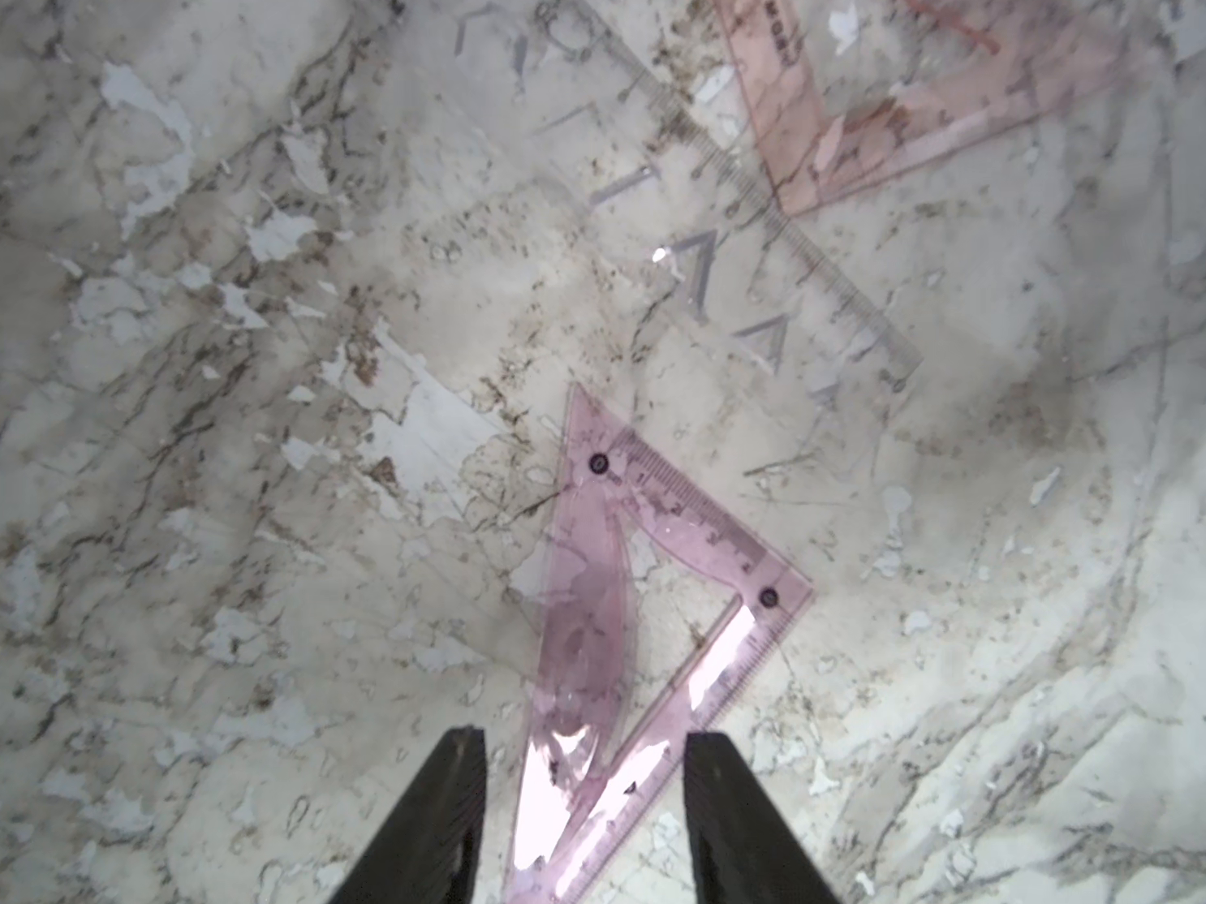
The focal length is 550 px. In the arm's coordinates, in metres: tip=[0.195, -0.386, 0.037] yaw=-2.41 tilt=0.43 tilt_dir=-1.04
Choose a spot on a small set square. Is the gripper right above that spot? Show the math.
Small set square: pixel (581, 626)
Where the gripper would land: (572, 688)
Offset right in the image ≈ 0.002 m
Offset up in the image ≈ 0.013 m
Image right, in the arm's axes = (cos(yaw), sin(yaw)) = (cos(-2.41), sin(-2.41)) = (-0.744, -0.668)
Image up, in the arm's axes = (-sin(yaw), cos(yaw)) = (0.668, -0.744)
Move = offset right × image right + offset up × image up = 0.002 × (-0.744, -0.668) + 0.013 × (0.668, -0.744) = (0.007, -0.011) m
Target = tip + move = (0.195, -0.386) + (0.007, -0.011) = (0.202, -0.397) m
Distance to move = √(0.007² + (-0.011)²) = 0.013 m
Lined up (within 0.02 m)? 0.013 < 0.02, so yes
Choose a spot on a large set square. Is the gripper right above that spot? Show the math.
Large set square: pixel (792, 78)
Where the gripper would land: (572, 688)
Offset right in the image ≈ 0.045 m
Offset up in the image ≈ 0.119 m
Image right, in the arm's axes = (cos(yaw), sin(yaw)) = (cos(-2.41), sin(-2.41)) = (-0.744, -0.668)
Image up, in the arm's axes = (-sin(yaw), cos(yaw)) = (0.668, -0.744)
Move = offset right × image right + offset up × image up = 0.045 × (-0.744, -0.668) + 0.119 × (0.668, -0.744) = (0.046, -0.119) m
Target = tip + move = (0.195, -0.386) + (0.046, -0.119) = (0.241, -0.505) m
Distance to move = √(0.046² + (-0.119)²) = 0.128 m
Lined up (within 0.02 m)? 0.128 ≥ 0.02, so no
